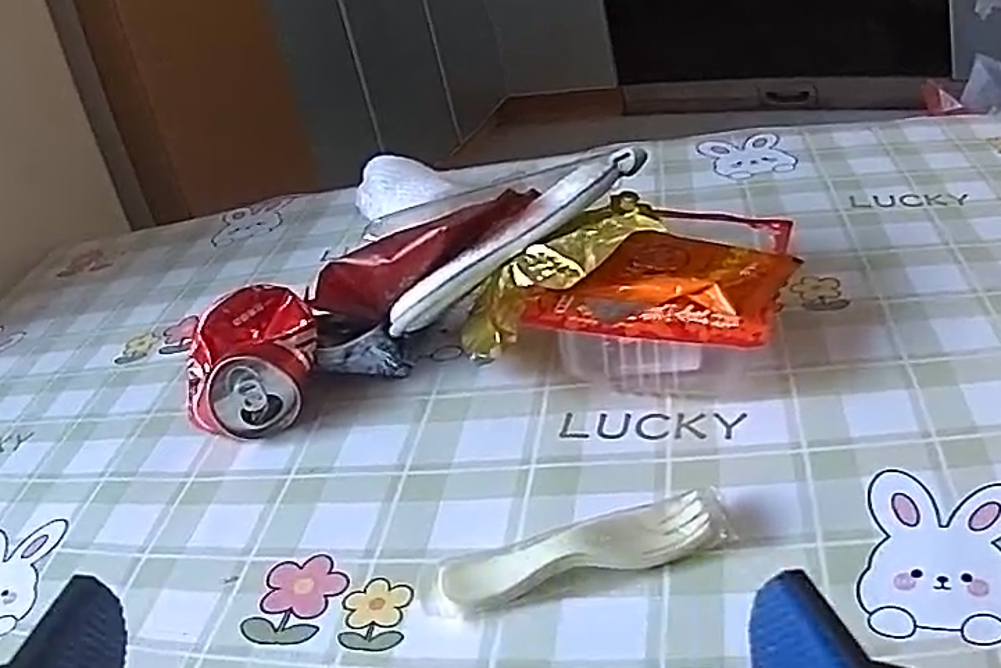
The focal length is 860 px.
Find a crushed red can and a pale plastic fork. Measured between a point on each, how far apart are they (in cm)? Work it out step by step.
Crushed red can: at (249, 364), depth ≈ 47.0 cm
Pale plastic fork: at (628, 540), depth ≈ 34.2 cm
Offset in the image plane ≈ 19.7 cm
Depth offset = 47.0 − 34.2 = 12.8 cm
Distance = √(offset in the image plane² + depth offset²) = √(19.7² + 12.8²) = 23.5 cm
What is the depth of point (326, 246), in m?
0.71
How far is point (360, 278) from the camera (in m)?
0.49
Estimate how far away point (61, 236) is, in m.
0.95
